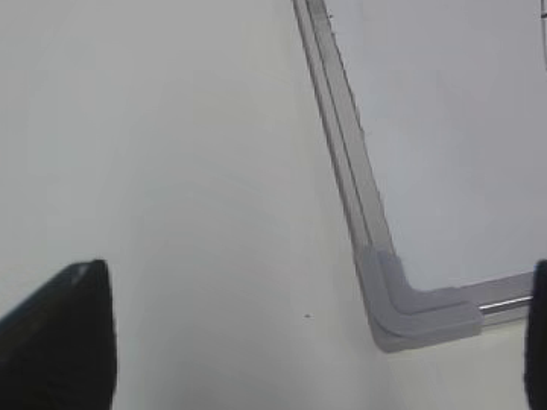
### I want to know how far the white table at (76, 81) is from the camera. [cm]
46.2 centimetres

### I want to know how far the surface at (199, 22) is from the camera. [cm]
47.1 centimetres

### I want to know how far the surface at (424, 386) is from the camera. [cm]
33.5 centimetres

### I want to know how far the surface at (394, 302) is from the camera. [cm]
35.0 centimetres

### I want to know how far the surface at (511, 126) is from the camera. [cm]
38.9 centimetres

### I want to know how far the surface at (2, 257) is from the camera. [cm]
40.5 centimetres

